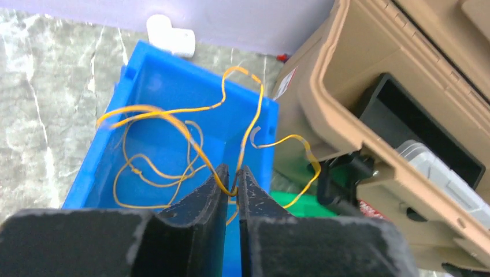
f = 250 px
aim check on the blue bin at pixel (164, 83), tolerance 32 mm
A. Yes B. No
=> B. No
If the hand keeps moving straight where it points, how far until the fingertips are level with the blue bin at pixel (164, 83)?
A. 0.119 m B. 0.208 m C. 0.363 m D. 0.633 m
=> A. 0.119 m
